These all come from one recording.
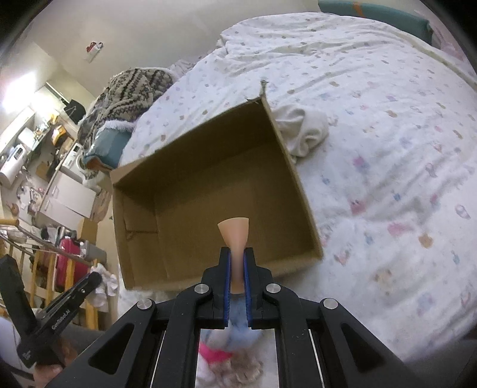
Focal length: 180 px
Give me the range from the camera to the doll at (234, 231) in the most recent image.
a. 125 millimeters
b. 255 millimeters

a.

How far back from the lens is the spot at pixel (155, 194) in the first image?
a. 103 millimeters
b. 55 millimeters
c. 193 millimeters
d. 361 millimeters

d.

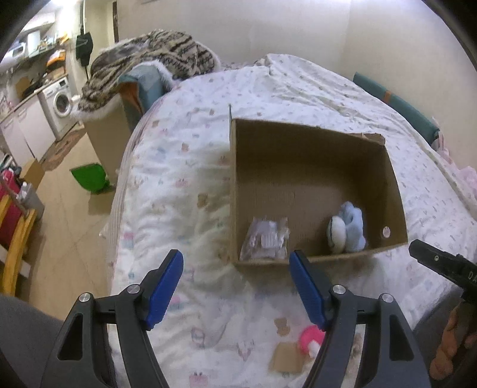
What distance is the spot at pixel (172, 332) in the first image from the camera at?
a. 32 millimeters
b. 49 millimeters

b.

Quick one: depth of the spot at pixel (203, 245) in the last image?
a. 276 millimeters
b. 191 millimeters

a.

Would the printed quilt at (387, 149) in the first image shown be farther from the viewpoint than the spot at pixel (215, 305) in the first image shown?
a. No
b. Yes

b.

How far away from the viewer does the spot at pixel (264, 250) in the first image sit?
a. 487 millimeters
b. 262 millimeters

b.

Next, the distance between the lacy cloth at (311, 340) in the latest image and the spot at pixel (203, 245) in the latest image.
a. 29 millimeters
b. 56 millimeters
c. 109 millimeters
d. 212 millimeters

d.

